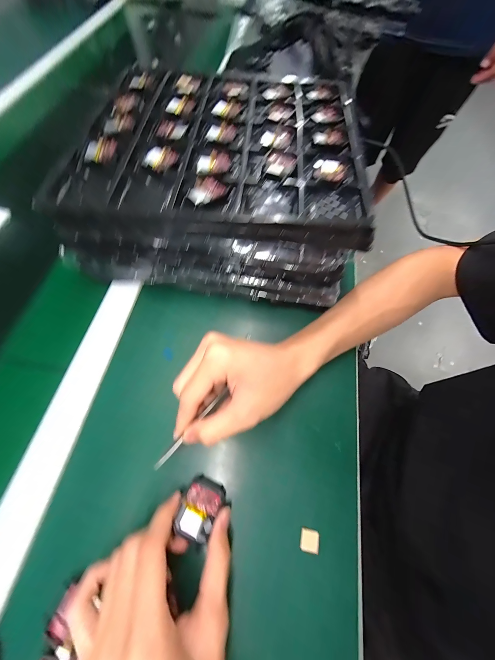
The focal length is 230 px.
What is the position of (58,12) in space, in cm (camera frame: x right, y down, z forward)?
(-63.1, -106.0, 76.8)

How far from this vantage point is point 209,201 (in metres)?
0.24

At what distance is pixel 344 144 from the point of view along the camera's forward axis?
284 mm

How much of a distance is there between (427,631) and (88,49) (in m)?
1.68

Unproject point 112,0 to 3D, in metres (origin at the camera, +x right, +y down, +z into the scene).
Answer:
(-0.462, -1.131, 0.791)

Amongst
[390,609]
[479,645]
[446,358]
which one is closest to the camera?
[479,645]

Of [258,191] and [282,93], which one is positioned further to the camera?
[282,93]

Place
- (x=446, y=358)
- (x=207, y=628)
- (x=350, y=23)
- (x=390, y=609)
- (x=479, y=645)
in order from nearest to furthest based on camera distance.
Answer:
(x=207, y=628) < (x=479, y=645) < (x=390, y=609) < (x=350, y=23) < (x=446, y=358)

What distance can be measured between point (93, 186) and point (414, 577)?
608mm

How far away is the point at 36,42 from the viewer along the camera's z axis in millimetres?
822

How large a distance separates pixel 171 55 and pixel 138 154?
1541 millimetres

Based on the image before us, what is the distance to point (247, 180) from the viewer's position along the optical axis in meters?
0.25

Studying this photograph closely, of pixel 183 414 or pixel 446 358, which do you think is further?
pixel 446 358

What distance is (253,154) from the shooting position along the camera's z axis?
27.6 cm

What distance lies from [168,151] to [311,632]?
495mm

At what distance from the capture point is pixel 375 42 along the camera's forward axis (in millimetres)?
475

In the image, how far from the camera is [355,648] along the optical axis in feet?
0.63

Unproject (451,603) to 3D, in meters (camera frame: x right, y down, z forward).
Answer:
(0.242, 0.326, 0.274)

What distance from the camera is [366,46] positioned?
485 mm

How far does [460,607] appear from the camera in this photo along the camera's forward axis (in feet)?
0.88

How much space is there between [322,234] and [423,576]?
435 millimetres

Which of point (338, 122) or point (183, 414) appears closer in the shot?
point (183, 414)

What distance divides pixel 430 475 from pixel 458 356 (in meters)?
1.04
